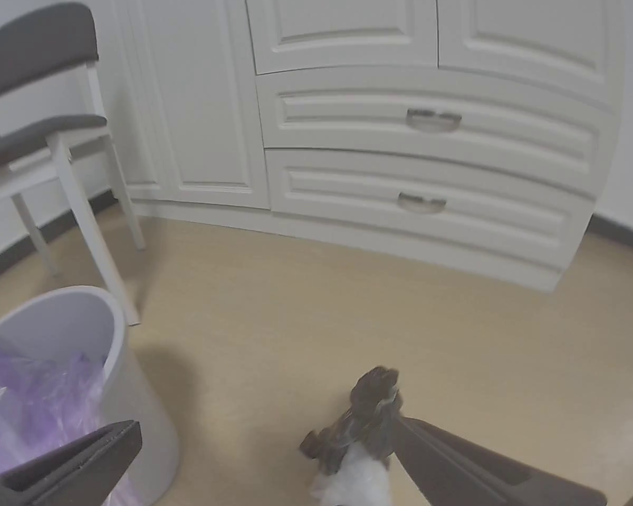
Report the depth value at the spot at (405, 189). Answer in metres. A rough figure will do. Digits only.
0.63
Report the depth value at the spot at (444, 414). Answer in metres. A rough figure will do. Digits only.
0.37
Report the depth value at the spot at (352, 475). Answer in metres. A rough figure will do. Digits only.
0.24
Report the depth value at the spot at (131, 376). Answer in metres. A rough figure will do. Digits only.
0.19
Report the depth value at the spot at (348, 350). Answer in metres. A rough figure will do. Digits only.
0.47
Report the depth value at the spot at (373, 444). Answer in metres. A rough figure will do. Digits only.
0.20
